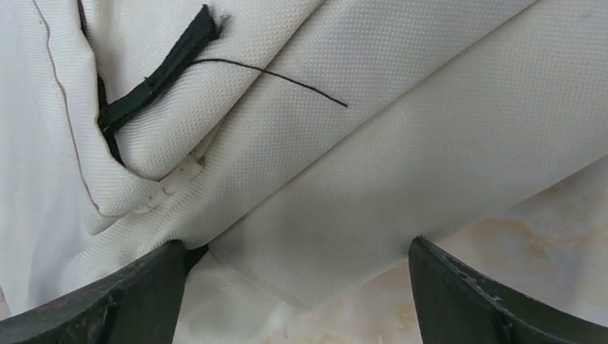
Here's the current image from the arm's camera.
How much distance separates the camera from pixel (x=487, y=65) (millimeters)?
104 mm or so.

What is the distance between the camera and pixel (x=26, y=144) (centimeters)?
23.4 cm or so.

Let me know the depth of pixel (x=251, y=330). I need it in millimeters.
About 160 mm.

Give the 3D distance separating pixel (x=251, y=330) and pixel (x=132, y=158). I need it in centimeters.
Roughly 8.2 cm.

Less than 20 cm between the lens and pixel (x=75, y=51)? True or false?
True

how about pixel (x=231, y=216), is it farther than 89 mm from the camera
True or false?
True

